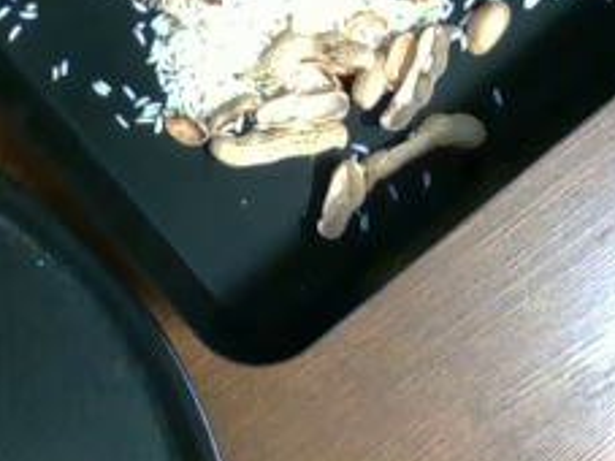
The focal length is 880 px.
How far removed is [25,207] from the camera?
1.005ft

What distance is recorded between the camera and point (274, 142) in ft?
1.058

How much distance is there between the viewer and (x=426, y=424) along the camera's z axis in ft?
1.129

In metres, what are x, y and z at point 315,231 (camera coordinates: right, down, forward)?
(0.002, 0.001, 0.329)

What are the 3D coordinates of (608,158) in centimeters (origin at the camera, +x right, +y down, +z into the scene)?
(10.7, -2.6, 34.4)

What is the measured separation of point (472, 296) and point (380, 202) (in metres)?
0.051

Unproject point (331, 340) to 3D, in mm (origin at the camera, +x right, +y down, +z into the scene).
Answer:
(8, 42, 337)

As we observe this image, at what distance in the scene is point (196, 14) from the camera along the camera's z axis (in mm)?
313

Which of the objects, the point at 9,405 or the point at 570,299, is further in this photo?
the point at 570,299

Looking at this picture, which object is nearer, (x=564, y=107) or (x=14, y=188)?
(x=14, y=188)

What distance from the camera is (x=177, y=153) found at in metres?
0.322

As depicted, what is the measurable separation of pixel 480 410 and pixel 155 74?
0.176 m

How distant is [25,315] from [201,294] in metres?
0.067

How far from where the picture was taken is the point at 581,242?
34.5 centimetres

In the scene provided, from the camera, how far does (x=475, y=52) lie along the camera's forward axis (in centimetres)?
33.0

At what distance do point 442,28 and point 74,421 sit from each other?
197 millimetres

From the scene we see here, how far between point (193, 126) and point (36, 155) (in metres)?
0.060

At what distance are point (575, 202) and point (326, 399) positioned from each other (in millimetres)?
117

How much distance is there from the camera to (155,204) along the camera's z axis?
1.059ft

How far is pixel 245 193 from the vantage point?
0.326 metres
